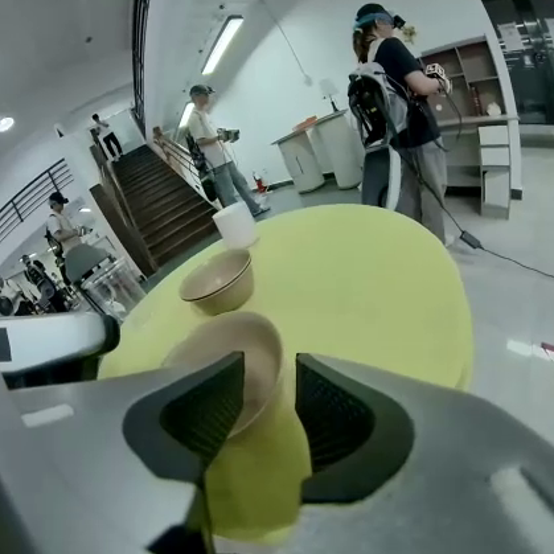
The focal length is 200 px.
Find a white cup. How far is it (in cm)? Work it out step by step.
Location: (233, 225)
Edge pixels: (221, 235), (253, 219)
Apparent size = sqrt((253 - 221)^2 + (235 - 219)^2) = 36 px
True size: about 8.1 cm
Distance = focal length * true size / apparent size = 200 * 8.1 / 36 = 45.0 cm
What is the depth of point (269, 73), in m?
2.230
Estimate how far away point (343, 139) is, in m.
1.727
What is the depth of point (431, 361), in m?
0.118
